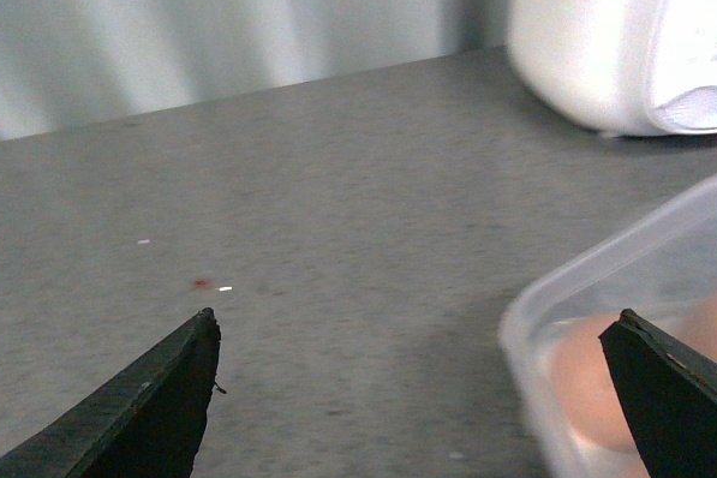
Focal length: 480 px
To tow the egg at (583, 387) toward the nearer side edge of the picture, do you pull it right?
yes
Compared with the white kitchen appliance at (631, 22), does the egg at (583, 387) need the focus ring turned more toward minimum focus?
yes
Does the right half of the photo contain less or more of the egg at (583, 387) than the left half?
more
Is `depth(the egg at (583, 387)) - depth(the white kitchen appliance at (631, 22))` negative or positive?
negative
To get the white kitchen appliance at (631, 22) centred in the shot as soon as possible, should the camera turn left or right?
right
